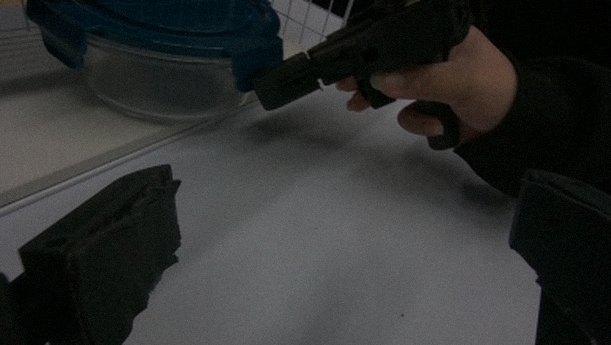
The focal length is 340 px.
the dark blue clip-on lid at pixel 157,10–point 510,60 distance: 0.24 m.
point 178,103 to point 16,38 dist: 0.15 m.
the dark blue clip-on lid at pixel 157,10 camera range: 0.23 m.
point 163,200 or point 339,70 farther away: Point 339,70.
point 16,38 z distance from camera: 0.27 m.
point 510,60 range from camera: 0.23 m.
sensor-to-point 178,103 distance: 0.24 m.
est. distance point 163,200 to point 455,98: 0.20 m.
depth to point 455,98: 0.22 m.
